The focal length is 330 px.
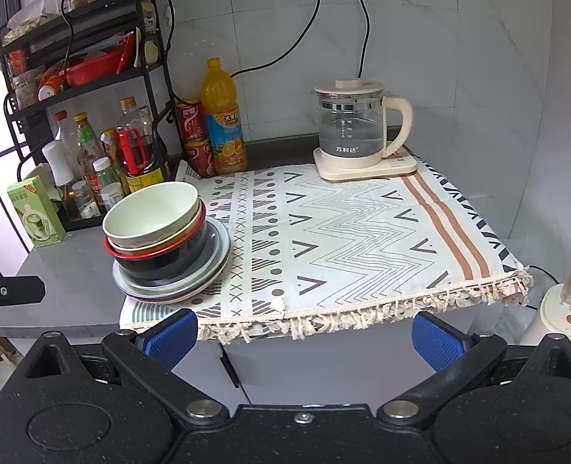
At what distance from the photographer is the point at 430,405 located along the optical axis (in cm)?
5.5

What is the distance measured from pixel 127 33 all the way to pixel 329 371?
798 mm

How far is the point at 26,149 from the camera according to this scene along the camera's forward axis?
633mm

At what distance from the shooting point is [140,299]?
44.3 cm

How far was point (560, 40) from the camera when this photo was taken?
62.9 centimetres

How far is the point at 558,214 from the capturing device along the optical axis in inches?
33.31

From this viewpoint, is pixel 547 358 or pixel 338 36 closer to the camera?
pixel 547 358

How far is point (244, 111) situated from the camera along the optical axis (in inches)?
31.25

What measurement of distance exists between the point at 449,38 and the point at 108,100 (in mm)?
899

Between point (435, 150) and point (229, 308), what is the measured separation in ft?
2.529

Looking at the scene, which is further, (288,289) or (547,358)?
(288,289)

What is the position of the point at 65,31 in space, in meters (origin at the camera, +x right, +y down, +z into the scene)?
(-0.551, -0.488, 0.572)

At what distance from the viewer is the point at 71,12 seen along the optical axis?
1.545ft

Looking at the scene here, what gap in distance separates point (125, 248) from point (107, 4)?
507 mm

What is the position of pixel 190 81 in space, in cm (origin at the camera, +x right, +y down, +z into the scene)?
(-23.4, -36.5, 73.0)

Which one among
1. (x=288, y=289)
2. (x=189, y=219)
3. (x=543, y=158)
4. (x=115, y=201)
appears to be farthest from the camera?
(x=543, y=158)

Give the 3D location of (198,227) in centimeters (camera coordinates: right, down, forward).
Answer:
(-11.9, -0.6, 45.0)

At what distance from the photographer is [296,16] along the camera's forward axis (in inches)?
25.94

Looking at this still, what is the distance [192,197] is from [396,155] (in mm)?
481

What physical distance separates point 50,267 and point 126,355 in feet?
2.286

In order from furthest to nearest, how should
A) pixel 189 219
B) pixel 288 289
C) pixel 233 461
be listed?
pixel 288 289 → pixel 189 219 → pixel 233 461

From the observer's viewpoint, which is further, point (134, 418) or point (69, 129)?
point (69, 129)

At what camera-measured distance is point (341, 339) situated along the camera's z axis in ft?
1.701
